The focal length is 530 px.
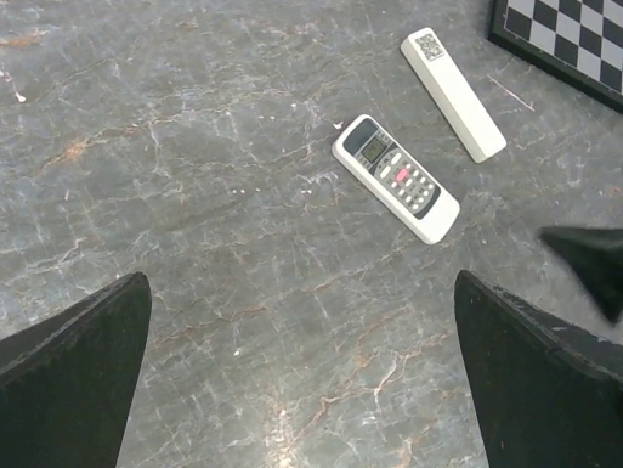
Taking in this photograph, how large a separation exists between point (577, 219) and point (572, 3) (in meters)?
0.281

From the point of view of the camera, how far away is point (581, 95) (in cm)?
63.5

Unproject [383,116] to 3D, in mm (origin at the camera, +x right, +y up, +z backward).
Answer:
(71, 117, -517)

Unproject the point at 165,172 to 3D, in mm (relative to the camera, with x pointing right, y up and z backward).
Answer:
(-118, 50, -423)

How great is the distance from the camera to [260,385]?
1.339ft

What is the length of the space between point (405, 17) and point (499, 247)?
0.265 metres

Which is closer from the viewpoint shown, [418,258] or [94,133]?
[94,133]

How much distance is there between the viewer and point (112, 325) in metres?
0.119

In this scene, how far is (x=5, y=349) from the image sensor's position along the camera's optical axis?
0.091m

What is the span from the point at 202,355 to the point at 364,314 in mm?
143

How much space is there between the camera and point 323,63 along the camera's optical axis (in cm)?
50.7

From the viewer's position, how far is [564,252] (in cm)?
33.9

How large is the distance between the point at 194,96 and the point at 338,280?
201mm

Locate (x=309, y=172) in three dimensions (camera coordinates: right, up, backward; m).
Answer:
(-0.003, 0.056, -0.471)

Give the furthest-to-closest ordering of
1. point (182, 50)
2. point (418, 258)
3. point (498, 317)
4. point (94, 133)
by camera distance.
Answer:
point (418, 258)
point (182, 50)
point (94, 133)
point (498, 317)

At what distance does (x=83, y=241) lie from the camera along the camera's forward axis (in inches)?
15.23

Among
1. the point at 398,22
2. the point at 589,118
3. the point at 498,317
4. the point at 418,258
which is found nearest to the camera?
the point at 498,317

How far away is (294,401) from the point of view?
41.5 centimetres

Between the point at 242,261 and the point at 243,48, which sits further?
the point at 243,48

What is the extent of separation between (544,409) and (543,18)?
638 mm

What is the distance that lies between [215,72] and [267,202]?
0.416 feet

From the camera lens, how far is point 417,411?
45.1 centimetres

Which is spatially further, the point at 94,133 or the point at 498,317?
the point at 94,133
